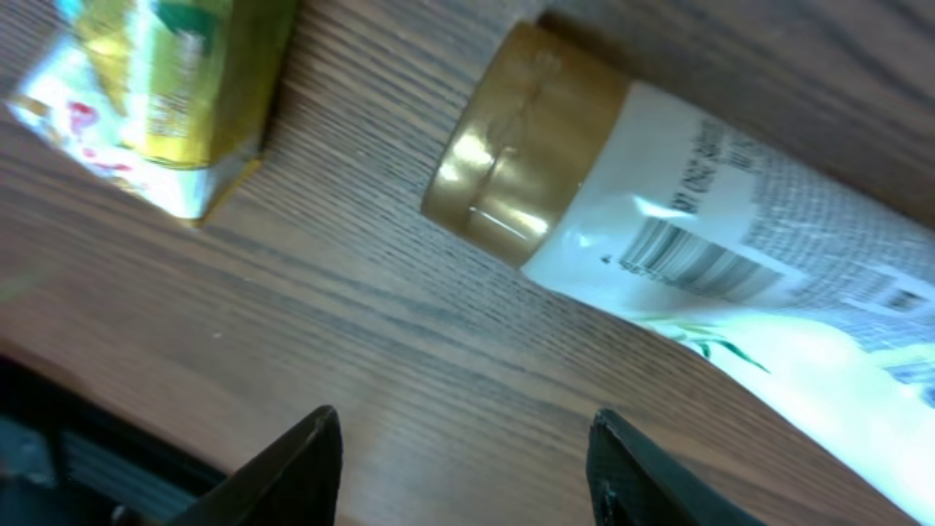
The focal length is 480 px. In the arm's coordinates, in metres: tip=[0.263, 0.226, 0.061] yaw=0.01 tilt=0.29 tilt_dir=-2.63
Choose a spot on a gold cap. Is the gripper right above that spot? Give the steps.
Gold cap: pixel (533, 129)
Spot straight below the gripper: (519, 256)
Error right in the image ~ 0.006 m
Error up in the image ~ 0.053 m
Image right, in the arm's axes = (cos(yaw), sin(yaw)) = (cos(0.01), sin(0.01)) = (1.000, 0.010)
Image up, in the arm's axes = (-sin(yaw), cos(yaw)) = (-0.010, 1.000)
Move = error right * image right + error up * image up = 0.006 * (1.000, 0.010) + 0.053 * (-0.010, 1.000) = (0.005, 0.053) m
New position = tip + move = (0.263, 0.226) + (0.005, 0.053) = (0.268, 0.279) m
Distance to move = sqrt(0.005**2 + 0.053**2) = 0.053 m
Lined up (within 0.02 m)? 0.053 >= 0.02, so no
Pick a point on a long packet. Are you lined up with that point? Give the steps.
Long packet: pixel (143, 94)
Spot straight below the gripper: (519, 256)
Error right in the image ~ -0.077 m
Error up in the image ~ 0.056 m
Image right, in the arm's axes = (cos(yaw), sin(yaw)) = (cos(0.01), sin(0.01)) = (1.000, 0.010)
Image up, in the arm's axes = (-sin(yaw), cos(yaw)) = (-0.010, 1.000)
Move = error right * image right + error up * image up = -0.077 * (1.000, 0.010) + 0.056 * (-0.010, 1.000) = (-0.078, 0.055) m
New position = tip + move = (0.263, 0.226) + (-0.078, 0.055) = (0.185, 0.281) m
Distance to move = sqrt((-0.078)**2 + 0.055**2) = 0.095 m
Lined up (within 0.02 m)? 0.095 >= 0.02, so no
